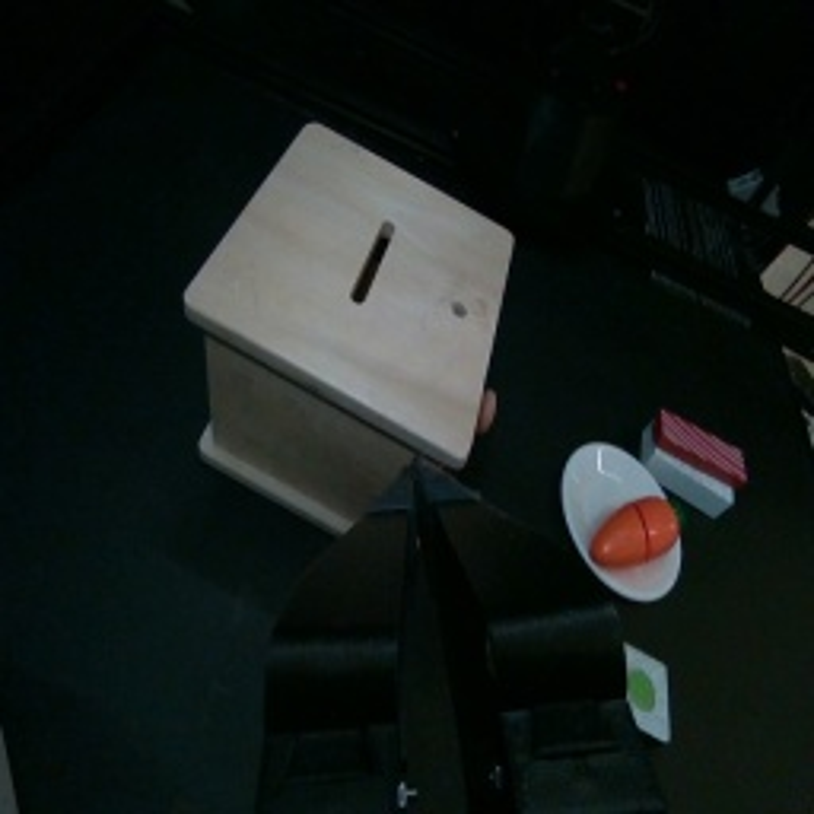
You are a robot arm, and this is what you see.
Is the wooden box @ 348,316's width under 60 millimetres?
No.
